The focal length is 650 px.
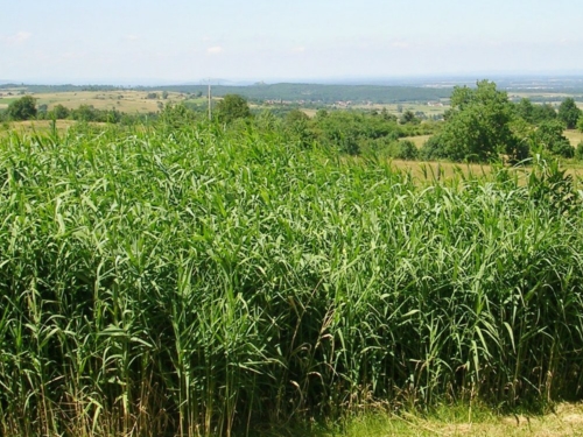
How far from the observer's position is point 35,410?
4.44m

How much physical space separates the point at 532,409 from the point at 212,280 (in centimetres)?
277

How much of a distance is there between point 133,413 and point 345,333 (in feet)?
4.96

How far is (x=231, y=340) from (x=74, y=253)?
1193 mm

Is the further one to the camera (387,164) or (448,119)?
(448,119)

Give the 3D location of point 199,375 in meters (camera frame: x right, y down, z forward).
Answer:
(-0.59, 1.02, 4.29)

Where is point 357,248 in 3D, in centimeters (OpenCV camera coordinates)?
(49, 23, 486)

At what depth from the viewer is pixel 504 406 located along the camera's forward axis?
5058 millimetres

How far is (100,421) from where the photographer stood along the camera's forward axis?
14.2 ft

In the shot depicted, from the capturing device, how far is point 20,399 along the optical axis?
4.27 meters

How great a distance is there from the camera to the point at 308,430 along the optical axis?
466cm

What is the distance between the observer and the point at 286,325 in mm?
4640

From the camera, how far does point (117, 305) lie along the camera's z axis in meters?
4.24

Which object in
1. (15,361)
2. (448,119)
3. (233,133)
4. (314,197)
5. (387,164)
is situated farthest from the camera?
(448,119)

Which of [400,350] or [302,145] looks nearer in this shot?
[400,350]

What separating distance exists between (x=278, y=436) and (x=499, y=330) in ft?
6.03

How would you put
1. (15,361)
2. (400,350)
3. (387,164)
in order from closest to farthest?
(15,361)
(400,350)
(387,164)

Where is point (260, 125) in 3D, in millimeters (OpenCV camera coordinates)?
(-446, -1364, 9582)

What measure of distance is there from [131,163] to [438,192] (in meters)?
2.96

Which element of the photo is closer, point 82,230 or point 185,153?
point 82,230

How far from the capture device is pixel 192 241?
4.57 meters

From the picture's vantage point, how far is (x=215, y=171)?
6.52 metres

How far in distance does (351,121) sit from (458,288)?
75.5 feet
